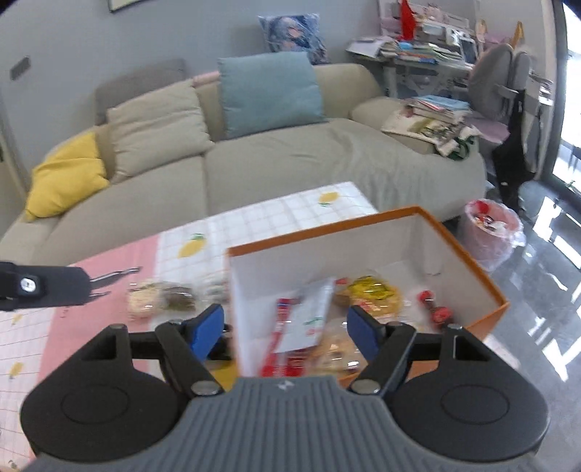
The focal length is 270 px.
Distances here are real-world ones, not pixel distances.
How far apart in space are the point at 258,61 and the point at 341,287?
3.642ft

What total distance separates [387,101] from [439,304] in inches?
44.63

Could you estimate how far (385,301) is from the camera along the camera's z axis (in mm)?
347

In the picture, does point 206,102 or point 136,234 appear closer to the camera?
point 136,234

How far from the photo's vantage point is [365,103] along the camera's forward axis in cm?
121.6

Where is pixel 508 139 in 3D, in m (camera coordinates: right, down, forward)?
(0.914, -0.434, 0.779)

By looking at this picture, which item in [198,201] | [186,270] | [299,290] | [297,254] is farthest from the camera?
[198,201]

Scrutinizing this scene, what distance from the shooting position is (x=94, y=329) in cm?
40.8

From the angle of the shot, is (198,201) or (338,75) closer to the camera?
(198,201)

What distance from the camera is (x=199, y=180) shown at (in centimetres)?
83.5

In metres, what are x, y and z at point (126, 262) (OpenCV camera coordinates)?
(-0.370, 0.040, 0.551)

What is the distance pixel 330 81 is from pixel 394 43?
0.46 meters

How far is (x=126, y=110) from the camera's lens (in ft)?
3.09

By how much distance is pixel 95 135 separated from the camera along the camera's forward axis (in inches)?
39.42

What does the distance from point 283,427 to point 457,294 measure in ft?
1.17

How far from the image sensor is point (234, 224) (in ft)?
1.98

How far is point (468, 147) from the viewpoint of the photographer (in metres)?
0.79

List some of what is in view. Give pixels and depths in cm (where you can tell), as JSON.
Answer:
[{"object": "glossy floor", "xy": [544, 290]}, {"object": "cluttered desk", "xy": [417, 51], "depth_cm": 88.4}]
